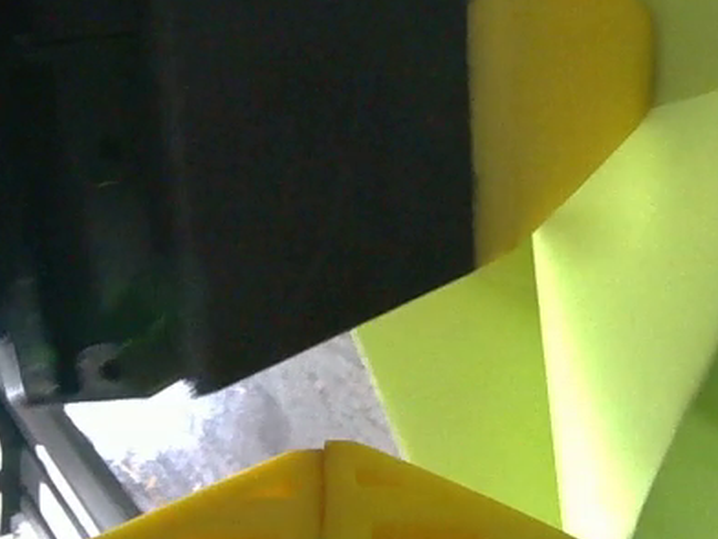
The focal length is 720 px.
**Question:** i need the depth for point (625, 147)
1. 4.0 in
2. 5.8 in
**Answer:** 1

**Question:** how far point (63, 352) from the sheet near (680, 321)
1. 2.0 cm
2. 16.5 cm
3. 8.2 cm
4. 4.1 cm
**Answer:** 3

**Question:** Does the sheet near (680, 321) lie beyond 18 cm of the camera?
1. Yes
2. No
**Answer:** 2

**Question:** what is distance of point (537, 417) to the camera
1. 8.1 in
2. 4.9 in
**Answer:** 2

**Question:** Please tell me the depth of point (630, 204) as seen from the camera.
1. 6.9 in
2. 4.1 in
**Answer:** 2

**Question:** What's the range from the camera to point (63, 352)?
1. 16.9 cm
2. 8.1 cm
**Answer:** 2

